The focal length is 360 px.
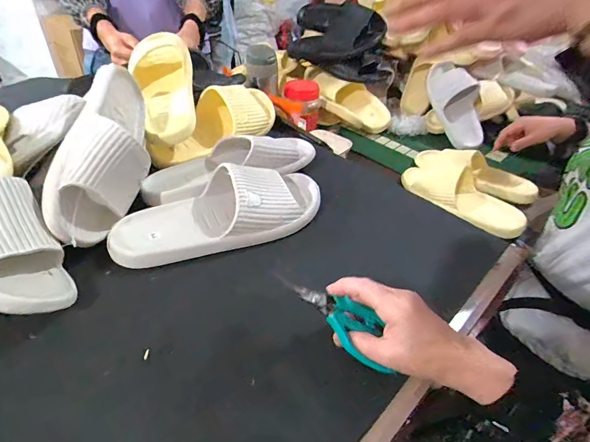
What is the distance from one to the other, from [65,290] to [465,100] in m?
1.03

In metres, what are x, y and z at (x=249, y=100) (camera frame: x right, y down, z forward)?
(-0.085, -0.224, 0.674)

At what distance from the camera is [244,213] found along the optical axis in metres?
0.46

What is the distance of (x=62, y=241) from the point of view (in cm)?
40.1

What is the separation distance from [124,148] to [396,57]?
97.4cm

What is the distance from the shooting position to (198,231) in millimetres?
471

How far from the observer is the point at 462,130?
1.02 m

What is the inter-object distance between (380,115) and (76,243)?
86.9 cm

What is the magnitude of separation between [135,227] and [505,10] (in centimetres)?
44.4

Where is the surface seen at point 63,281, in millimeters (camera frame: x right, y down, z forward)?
(-252, 66, 395)

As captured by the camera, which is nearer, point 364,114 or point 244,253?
point 244,253

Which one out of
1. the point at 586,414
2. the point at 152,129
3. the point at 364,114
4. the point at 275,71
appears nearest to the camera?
the point at 586,414

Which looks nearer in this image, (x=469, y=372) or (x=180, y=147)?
(x=469, y=372)

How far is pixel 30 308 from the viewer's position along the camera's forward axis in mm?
350

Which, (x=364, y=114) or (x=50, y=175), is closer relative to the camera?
(x=50, y=175)

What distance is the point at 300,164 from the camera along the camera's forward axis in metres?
0.61

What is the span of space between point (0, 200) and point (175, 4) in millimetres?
806

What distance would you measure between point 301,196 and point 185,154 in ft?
0.69

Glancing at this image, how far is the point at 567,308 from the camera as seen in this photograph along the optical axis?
0.62m

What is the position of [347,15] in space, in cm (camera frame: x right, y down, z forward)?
(14.8, -57.3, 101.3)

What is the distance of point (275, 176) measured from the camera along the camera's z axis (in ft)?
1.72

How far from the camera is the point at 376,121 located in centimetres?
105.6

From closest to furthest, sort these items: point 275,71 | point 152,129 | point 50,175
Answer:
point 50,175
point 152,129
point 275,71
